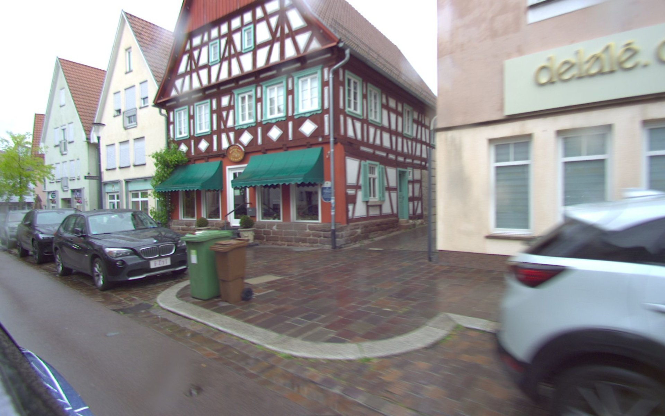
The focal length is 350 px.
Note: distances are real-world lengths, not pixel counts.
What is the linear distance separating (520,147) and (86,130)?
2751 centimetres

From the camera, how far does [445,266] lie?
28.2 feet

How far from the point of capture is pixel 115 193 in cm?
2040

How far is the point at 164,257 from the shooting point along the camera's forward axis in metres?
6.79

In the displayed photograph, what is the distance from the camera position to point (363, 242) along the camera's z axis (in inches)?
442

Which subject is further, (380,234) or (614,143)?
(380,234)

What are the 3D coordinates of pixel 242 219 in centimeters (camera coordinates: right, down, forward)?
(-287, 44, 1176)

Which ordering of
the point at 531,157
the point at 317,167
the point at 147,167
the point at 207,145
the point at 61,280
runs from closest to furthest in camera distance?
the point at 531,157 → the point at 61,280 → the point at 317,167 → the point at 207,145 → the point at 147,167

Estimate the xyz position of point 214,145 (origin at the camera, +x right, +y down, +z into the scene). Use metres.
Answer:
(-4.50, -2.38, 13.74)

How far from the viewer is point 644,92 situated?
532 cm

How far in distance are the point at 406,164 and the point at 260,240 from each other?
23.4 ft

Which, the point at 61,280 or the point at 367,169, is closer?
the point at 61,280

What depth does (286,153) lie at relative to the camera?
11.5 metres

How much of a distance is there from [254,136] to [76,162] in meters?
20.8

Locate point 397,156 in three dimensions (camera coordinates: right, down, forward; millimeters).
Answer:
(2889, -1997, 14206)

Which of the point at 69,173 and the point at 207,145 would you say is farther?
the point at 69,173

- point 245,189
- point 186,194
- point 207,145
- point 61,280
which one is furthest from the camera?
point 186,194

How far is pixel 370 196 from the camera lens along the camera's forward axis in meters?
12.1

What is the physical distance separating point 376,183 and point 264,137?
433cm

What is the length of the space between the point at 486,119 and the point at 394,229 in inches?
295

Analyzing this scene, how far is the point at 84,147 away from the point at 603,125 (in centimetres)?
2915

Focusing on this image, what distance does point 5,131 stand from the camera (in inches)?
774

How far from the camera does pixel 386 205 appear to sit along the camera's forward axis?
43.5 ft
